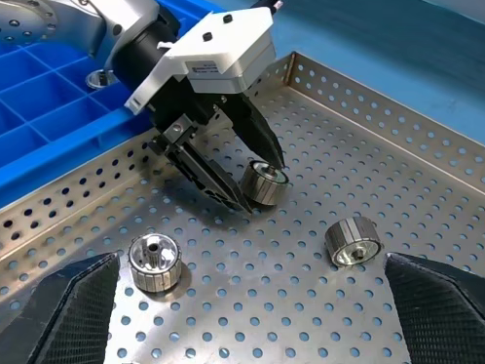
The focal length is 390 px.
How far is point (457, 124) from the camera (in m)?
0.39
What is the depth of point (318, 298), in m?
0.26
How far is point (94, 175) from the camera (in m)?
0.29
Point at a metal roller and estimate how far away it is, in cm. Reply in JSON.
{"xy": [353, 242], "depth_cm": 25.5}
